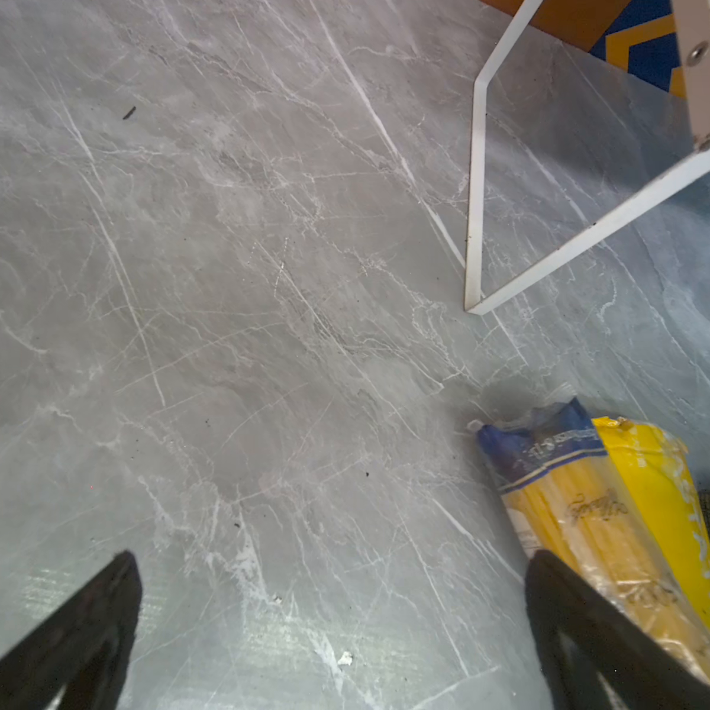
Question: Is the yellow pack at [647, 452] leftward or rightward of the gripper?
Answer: The yellow pack at [647, 452] is positioned to the gripper's right.

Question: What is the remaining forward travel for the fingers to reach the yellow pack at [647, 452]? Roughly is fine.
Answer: The yellow pack at [647, 452] lies ahead of the gripper tips, along the gripper axis, by 13 centimeters.

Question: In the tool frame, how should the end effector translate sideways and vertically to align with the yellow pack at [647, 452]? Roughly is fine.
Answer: To line the gripper up with the yellow pack at [647, 452] in its own frame, it should move 20 centimeters to the right and 8 centimeters down.

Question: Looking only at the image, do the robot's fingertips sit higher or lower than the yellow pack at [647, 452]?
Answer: In the image, the robot's fingertips appear lower than the yellow pack at [647, 452].

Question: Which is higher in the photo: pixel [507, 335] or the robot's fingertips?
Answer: Pixel [507, 335] is higher in the photo.

